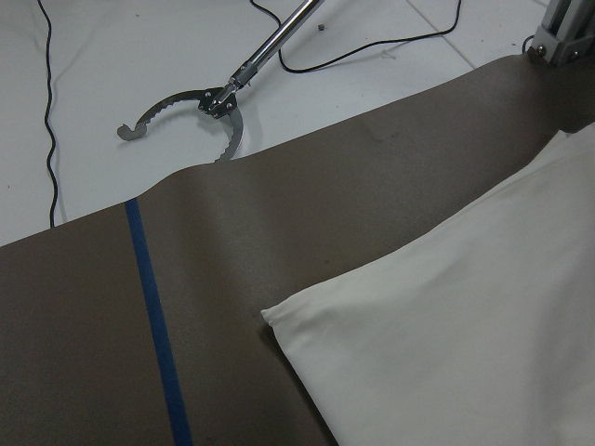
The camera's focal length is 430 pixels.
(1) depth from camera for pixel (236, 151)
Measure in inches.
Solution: 19.3 in
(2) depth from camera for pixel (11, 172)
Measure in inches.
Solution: 20.7 in
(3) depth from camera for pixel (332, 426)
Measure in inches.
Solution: 9.5 in
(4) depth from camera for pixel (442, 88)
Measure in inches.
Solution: 14.7 in
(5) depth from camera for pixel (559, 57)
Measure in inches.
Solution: 14.1 in
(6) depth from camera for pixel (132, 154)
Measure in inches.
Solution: 20.4 in
